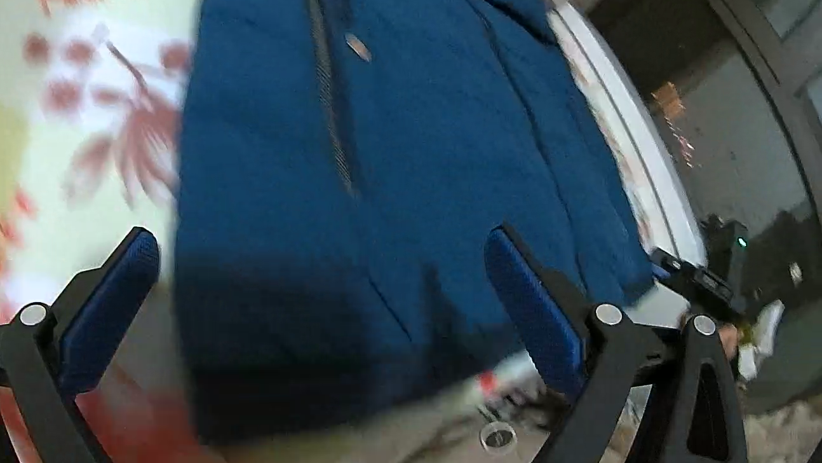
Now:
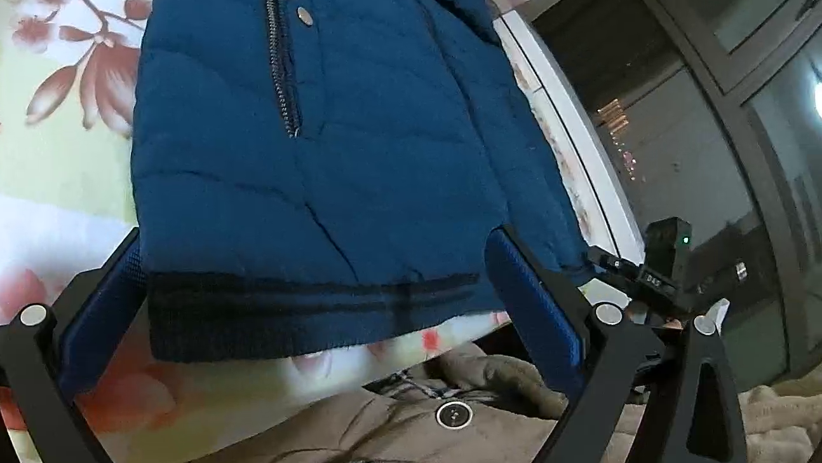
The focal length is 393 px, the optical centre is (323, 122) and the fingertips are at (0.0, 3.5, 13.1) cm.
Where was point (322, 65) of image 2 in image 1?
[378, 103]
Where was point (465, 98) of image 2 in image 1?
[528, 115]
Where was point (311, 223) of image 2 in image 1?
[368, 290]
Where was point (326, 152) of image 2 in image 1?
[384, 205]
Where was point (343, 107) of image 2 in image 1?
[401, 149]
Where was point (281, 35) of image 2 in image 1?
[333, 74]
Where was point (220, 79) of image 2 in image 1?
[268, 134]
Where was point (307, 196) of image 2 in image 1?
[364, 260]
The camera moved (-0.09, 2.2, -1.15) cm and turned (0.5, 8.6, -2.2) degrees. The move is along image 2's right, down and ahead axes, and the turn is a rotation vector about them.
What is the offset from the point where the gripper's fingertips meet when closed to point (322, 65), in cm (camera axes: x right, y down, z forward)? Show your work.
Match in image 1: (378, 103)
Lens distortion: small
Corrected for the turn = (378, 103) rotated by (-0.5, -8.6, 2.2) degrees = (319, 108)
Disparity in y = 108 - 65 = 43 px
Pixels from centre = 108 - 122 = -14 px
Depth = (focal length * move down - pixels from centre * move ahead) / disparity = (393 * 2.2 - (-14) * (-1.15)) / 43 = (864.6 - 16.1) / 43 = 848.5 / 43 = 19.7 cm
Right of the camera = (x - centre x) * depth / focal length = (322 - 323) * 19.7 / 393 = -0.1 cm
Down from the camera = (y - centre y) * depth / focal length = (65 - 122) * 19.7 / 393 = -2.9 cm
Offset = (right, down, depth) - fingertips = (-0.1, -2.9, 19.7) - (0.0, 3.5, 13.1) = (-0.1, -6.4, 6.6) cm
Would the fingertips close on that exact spot? no
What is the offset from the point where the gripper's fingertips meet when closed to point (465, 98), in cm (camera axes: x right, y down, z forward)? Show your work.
Match in image 1: (528, 115)
Lens distortion: noticeable, but triangulation still works here
Corrected for the turn = (528, 115) rotated by (-0.5, -8.6, 2.2) degrees = (458, 125)
Disparity in y = 125 - 98 = 27 px
Pixels from centre = 125 - 122 = 3 px
Depth = (focal length * move down - pixels from centre * move ahead) / disparity = (393 * 2.2 - 3 * (-1.15)) / 27 = (864.6 - (-3.45)) / 27 = 868.05 / 27 = 32.1 cm
Right of the camera: about 12.2 cm
Down from the camera: about -2.0 cm
Offset = (right, down, depth) - fingertips = (12.2, -2.0, 32.1) - (0.0, 3.5, 13.1) = (12.2, -5.5, 19.0) cm
Would the fingertips close on that exact spot? no
